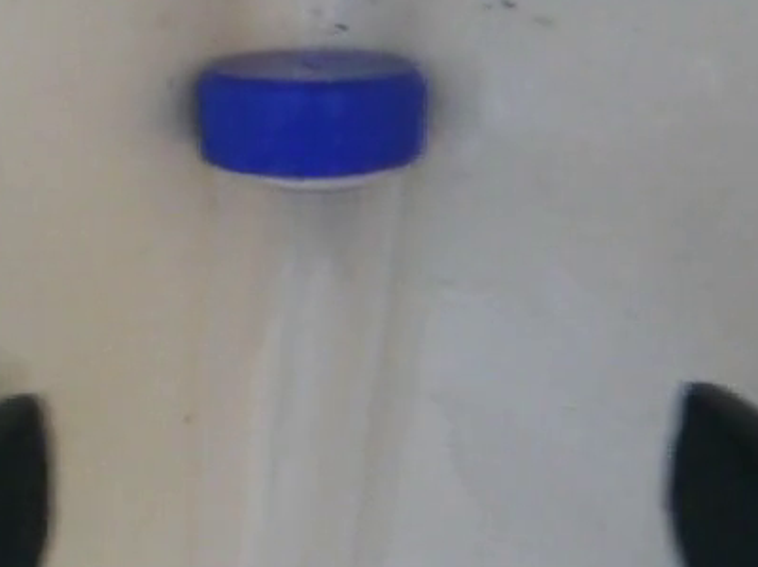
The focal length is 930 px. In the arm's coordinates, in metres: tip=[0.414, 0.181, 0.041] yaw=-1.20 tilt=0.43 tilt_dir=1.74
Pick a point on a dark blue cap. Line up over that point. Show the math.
Dark blue cap: pixel (292, 114)
Spot straight below the gripper: (450, 346)
Gap right in the image ≈ -0.015 m
Gap up in the image ≈ 0.041 m
Image right, in the arm's axes = (cos(yaw), sin(yaw)) = (cos(-1.20), sin(-1.20)) = (0.362, -0.932)
Image up, in the arm's axes = (-sin(yaw), cos(yaw)) = (0.932, 0.362)
Move = gap right × image right + gap up × image up = -0.015 × (0.362, -0.932) + 0.041 × (0.932, 0.362) = (0.033, 0.029) m
Target = tip + move = (0.414, 0.181) + (0.033, 0.029) = (0.447, 0.210) m
Length of the move = √(0.033² + 0.029²) = 0.044 m
Lined up before the move (within 0.02 m)? 0.044 ≥ 0.02, so no
